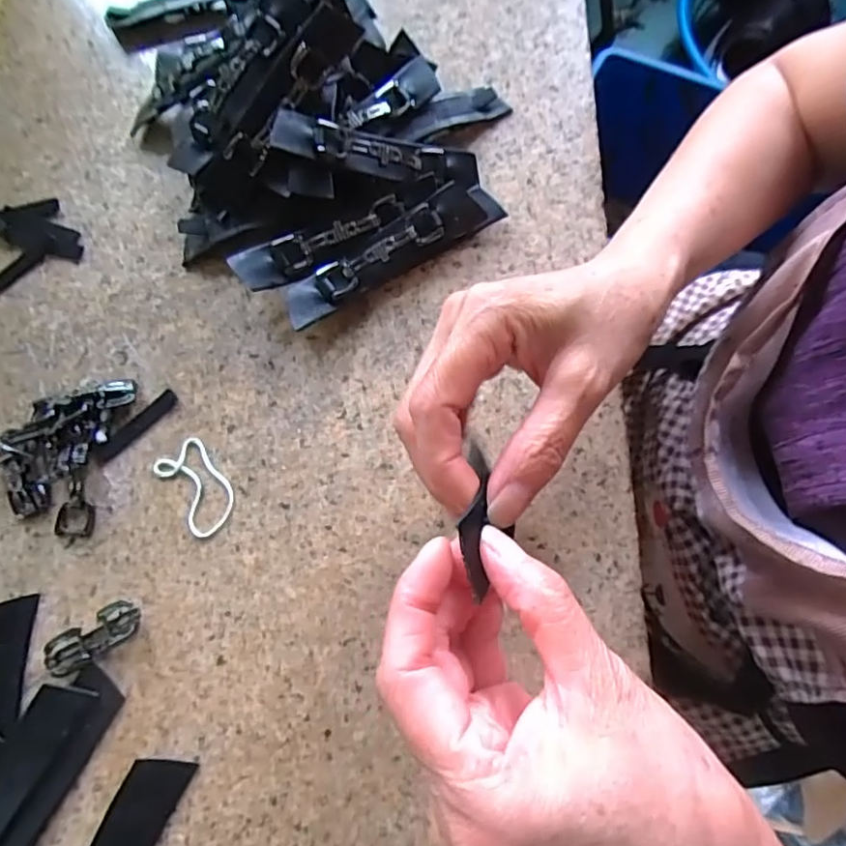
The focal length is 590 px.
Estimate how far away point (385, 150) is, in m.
0.32
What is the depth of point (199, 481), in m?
0.30
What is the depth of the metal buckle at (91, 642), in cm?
27.9
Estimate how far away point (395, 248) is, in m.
0.31
